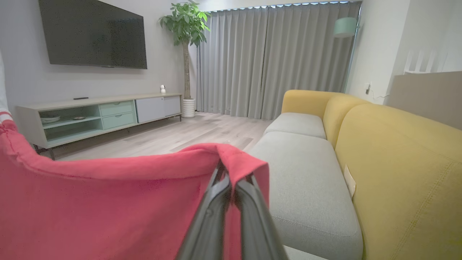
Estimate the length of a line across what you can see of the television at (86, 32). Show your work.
Real size ≈ 119.0 cm
Opposite edges: (43, 31), (144, 35)
Apparent size = √((144 − 43)² + (35 − 31)²) = 101 px
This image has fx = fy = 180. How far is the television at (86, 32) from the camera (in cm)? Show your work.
Distance = focal length × real size ÷ apparent size = 180 × 119.0 ÷ 101 = 212.1 cm
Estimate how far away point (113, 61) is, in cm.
222.4
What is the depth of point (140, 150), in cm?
195.3
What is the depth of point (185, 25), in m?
2.942
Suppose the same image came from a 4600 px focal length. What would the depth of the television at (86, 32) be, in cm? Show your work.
Distance = focal length × real size ÷ apparent size = 4600 × 119.0 ÷ 101 = 5419.8 cm
